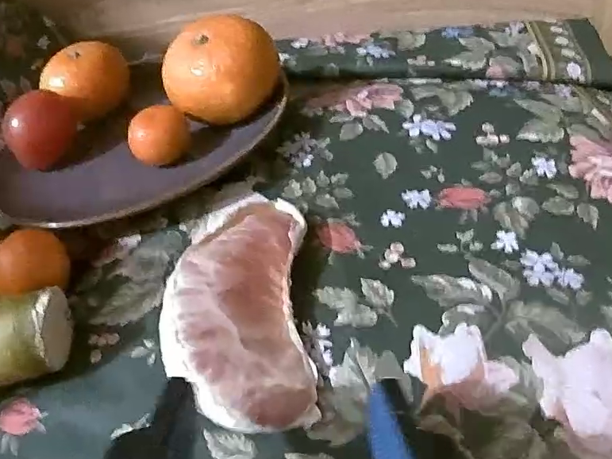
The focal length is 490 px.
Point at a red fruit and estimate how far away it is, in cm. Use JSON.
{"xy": [40, 125], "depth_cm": 25.6}
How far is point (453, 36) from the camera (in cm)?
32.4
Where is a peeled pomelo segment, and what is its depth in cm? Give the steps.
Position in the image: (229, 333)
Endpoints: (160, 320), (291, 310)
Apparent size = √((291 − 160)² + (320 − 310)²) = 131 px
Physical size ≈ 4.5 cm
Depth = focal length × physical size ÷ apparent size = 490 × 4.5 ÷ 131 = 16.8 cm
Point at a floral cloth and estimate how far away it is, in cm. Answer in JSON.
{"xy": [586, 297], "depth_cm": 15.5}
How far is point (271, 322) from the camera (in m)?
0.163
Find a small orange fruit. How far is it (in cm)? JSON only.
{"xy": [88, 71], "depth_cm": 28.6}
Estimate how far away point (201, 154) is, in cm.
26.1
